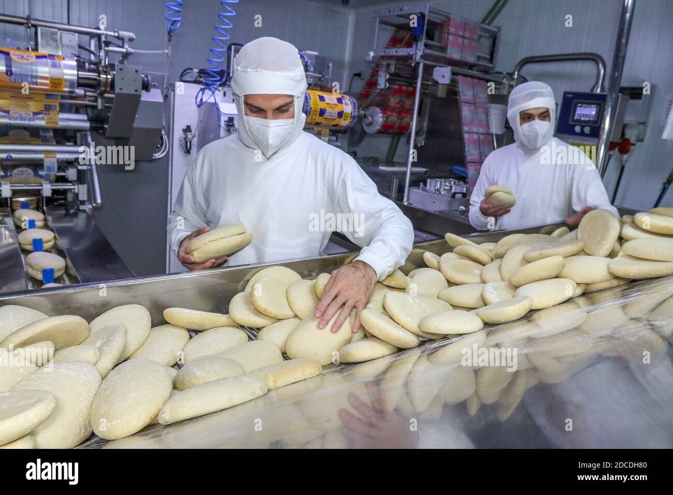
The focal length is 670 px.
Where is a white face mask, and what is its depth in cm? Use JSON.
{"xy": [268, 132], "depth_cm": 154.1}
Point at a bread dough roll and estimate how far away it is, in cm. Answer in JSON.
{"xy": [211, 397], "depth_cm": 91.0}
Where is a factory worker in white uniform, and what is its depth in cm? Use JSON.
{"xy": [287, 186], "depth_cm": 164.3}
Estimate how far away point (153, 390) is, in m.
0.918
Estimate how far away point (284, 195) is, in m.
1.642
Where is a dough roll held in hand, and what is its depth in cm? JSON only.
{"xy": [219, 242], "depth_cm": 143.4}
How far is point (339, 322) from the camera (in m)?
1.118
